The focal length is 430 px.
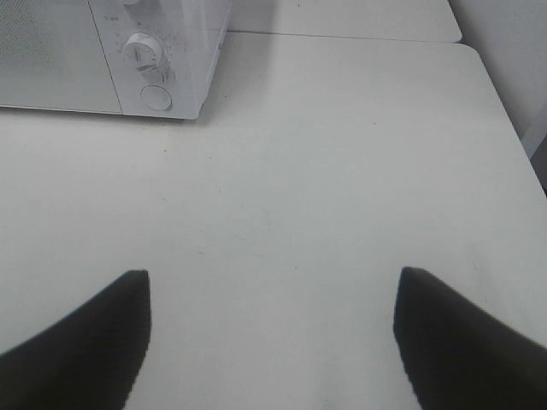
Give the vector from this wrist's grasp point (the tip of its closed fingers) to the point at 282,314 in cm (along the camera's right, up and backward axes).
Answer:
(0.8, -8.0, -25.5)

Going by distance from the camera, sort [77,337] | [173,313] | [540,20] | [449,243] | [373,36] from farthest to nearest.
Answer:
[373,36] > [540,20] > [449,243] > [173,313] > [77,337]

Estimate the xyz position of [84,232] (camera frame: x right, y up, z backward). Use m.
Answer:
(-0.190, -0.045, -0.431)

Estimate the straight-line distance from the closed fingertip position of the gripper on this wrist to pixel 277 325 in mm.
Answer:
264

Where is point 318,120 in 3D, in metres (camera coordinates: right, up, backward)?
(0.059, 0.088, -0.558)

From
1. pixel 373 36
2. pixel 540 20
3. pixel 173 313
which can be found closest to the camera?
pixel 173 313

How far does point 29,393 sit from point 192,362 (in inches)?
12.09

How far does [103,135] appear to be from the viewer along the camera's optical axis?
1.734ft

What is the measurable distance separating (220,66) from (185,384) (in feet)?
1.479

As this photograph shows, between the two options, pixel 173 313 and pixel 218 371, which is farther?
pixel 173 313

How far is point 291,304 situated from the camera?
1.255 feet

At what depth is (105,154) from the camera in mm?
507

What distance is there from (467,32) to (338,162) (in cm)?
43.1

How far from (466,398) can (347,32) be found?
0.701 m

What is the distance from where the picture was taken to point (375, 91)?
0.602m

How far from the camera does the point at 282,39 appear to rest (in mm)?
691

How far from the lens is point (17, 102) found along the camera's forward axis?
20.66 inches

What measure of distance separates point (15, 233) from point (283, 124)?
322 mm

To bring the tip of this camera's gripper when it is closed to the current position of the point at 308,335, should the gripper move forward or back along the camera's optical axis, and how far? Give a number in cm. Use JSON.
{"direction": "forward", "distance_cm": 24.3}

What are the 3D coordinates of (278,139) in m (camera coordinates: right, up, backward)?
(0.006, 0.061, -0.531)

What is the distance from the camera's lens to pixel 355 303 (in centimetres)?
38.4

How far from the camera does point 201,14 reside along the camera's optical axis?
0.492 meters

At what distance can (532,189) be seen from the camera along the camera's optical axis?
484 millimetres

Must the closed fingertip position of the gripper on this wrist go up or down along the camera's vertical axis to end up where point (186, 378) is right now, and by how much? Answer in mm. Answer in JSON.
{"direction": "down", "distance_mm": 119}

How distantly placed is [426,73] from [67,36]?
481 millimetres

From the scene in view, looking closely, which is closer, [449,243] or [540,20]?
[449,243]

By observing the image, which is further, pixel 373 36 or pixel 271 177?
pixel 373 36
